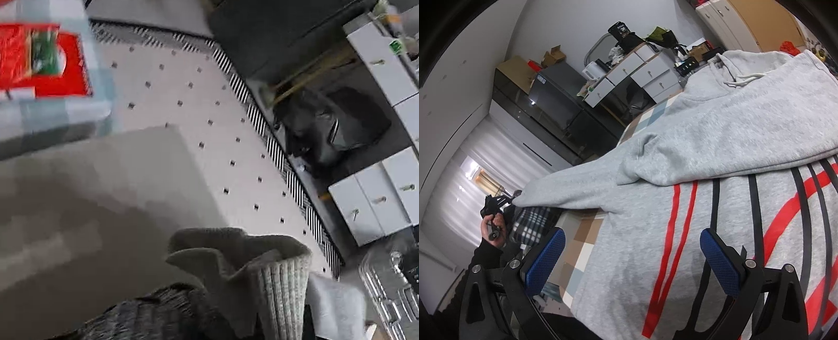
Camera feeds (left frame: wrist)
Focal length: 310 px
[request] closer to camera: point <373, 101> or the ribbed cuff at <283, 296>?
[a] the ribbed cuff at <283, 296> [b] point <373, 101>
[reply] a
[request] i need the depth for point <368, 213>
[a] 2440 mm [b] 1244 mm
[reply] b
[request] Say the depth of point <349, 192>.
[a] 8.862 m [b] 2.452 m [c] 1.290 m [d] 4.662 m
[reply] c
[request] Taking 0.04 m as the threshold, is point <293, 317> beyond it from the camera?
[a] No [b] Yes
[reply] b
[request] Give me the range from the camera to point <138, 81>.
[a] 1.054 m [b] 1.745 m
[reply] a
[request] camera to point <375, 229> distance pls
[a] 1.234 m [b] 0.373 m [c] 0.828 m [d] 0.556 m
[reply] a
